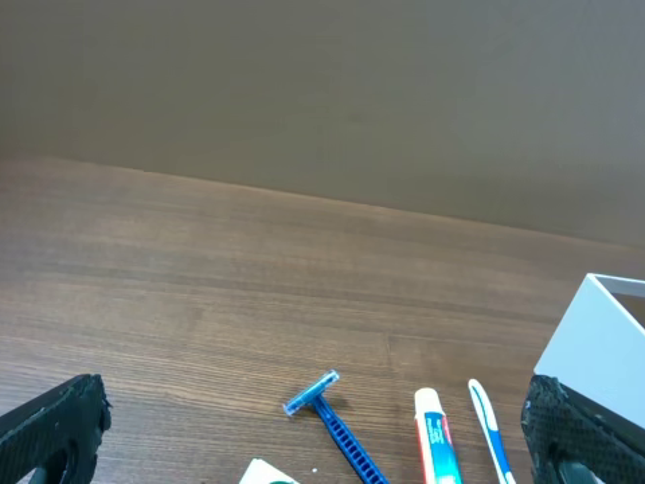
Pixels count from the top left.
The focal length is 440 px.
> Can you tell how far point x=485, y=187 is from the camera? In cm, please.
62.0
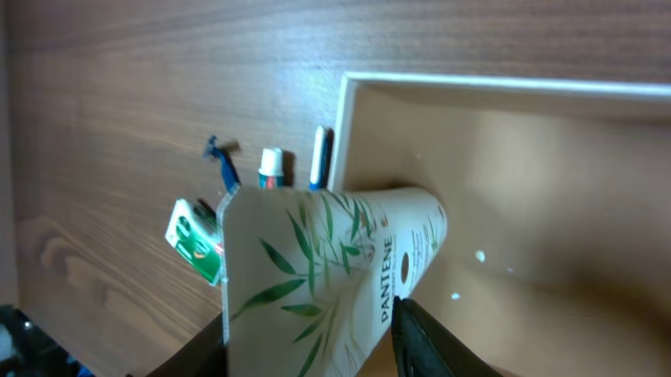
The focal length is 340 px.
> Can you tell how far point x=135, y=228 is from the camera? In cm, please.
46.2
